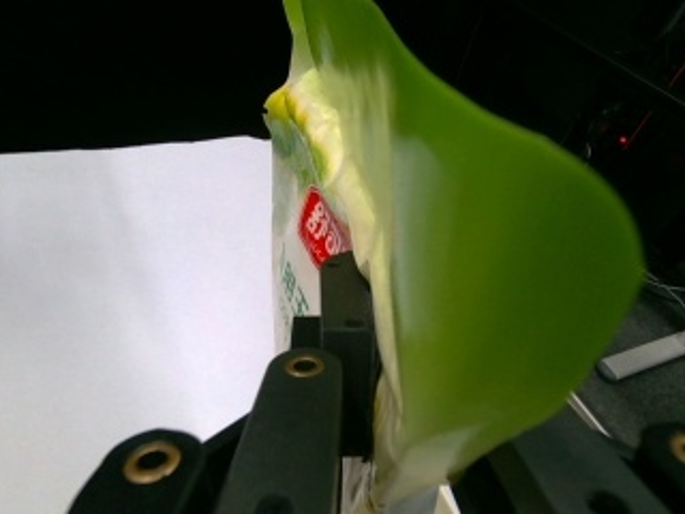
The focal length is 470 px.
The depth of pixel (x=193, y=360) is 16 inches.
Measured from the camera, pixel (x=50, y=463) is 13 inches away.
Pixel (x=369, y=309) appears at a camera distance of 3 inches.
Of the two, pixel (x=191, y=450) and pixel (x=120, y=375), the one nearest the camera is pixel (x=191, y=450).
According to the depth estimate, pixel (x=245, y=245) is 20 inches from the camera.
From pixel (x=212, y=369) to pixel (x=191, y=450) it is 14 inches.
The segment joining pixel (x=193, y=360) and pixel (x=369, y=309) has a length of 14 inches.
